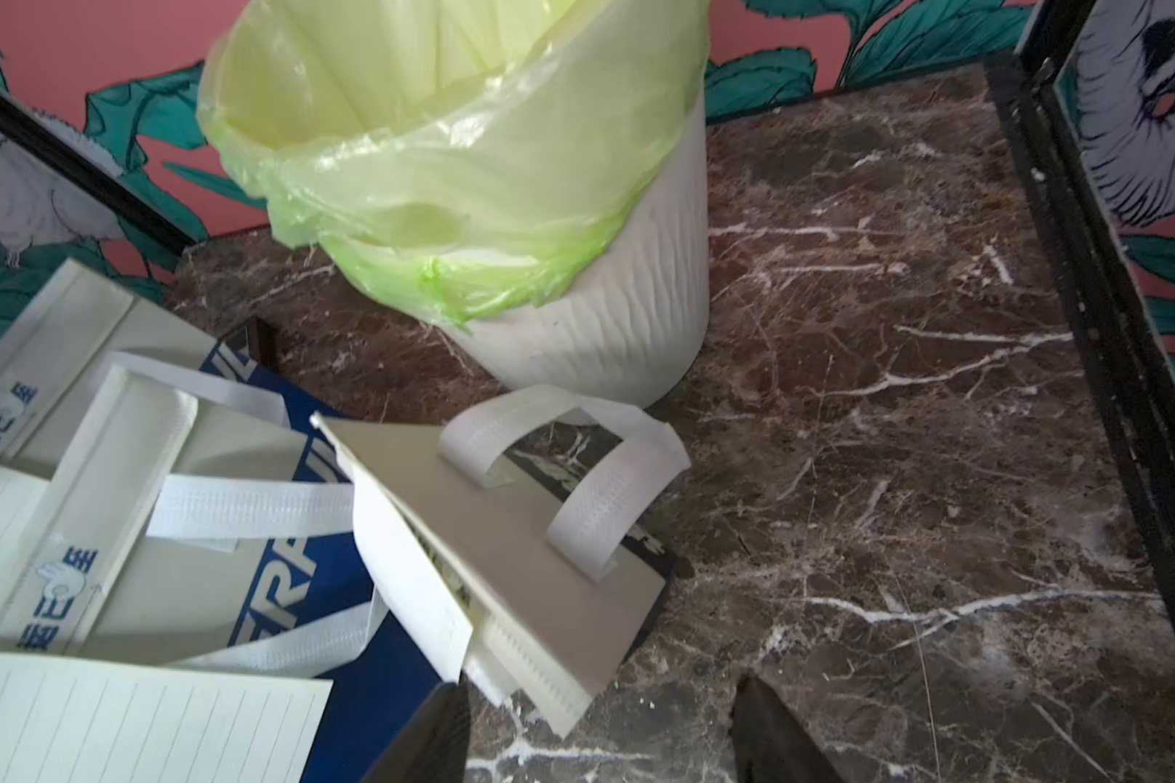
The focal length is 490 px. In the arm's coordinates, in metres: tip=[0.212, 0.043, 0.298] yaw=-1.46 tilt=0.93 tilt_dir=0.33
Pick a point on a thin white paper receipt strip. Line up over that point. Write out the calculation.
Thin white paper receipt strip: at (49, 751)
Spot straight below the gripper: (708, 680)
Offset right in the picture ≈ -0.250 m
Offset up in the picture ≈ -0.024 m
Picture right, in the arm's axes = (cos(yaw), sin(yaw)) = (cos(-1.46), sin(-1.46)) = (0.111, -0.994)
Picture up, in the arm's axes = (-sin(yaw), cos(yaw)) = (0.994, 0.111)
Move = offset right × picture right + offset up × picture up = -0.250 × (0.111, -0.994) + (-0.024) × (0.994, 0.111) = (-0.052, 0.246) m
Goal = tip + move = (0.212, 0.043) + (-0.052, 0.246) = (0.160, 0.289) m
Distance to move = √((-0.052)² + 0.246²) = 0.251 m
Already lined up (within 0.02 m)? 0.251 ≥ 0.02, so no
